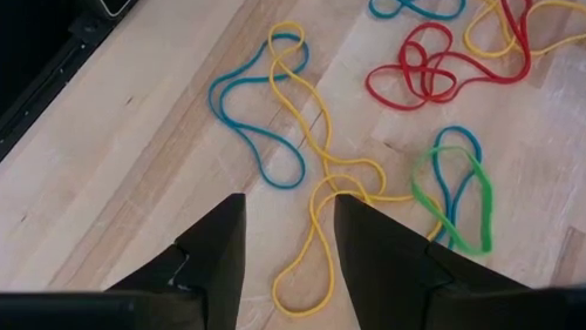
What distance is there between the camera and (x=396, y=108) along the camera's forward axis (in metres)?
0.255

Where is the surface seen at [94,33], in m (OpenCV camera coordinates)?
(-0.135, -0.089, 0.245)

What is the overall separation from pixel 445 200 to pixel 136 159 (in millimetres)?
191

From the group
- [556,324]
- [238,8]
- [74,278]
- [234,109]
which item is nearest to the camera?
[556,324]

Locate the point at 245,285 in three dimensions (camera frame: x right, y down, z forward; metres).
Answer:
(-0.027, 0.068, 0.216)

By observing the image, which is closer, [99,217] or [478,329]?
[478,329]

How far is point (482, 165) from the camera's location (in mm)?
251

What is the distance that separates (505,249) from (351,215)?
184mm

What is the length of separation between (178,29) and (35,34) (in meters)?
0.097

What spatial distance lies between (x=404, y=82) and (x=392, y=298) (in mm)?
209

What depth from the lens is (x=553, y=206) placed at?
0.815 feet

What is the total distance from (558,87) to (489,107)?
0.178 ft

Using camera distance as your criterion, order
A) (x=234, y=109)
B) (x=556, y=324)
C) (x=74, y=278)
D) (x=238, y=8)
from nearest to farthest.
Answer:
(x=556, y=324)
(x=74, y=278)
(x=234, y=109)
(x=238, y=8)

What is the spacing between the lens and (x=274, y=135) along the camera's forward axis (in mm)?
240

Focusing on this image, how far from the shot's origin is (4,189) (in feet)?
0.704

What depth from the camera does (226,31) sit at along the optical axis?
258 millimetres

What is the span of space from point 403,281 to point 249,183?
0.546 ft

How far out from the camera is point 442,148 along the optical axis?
0.250 meters

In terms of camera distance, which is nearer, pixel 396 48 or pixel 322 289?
pixel 322 289

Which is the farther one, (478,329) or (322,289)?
(322,289)

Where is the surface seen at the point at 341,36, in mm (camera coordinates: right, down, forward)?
(33, -89, 266)

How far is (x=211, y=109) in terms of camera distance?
0.792ft

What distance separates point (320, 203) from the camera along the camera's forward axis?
0.233m
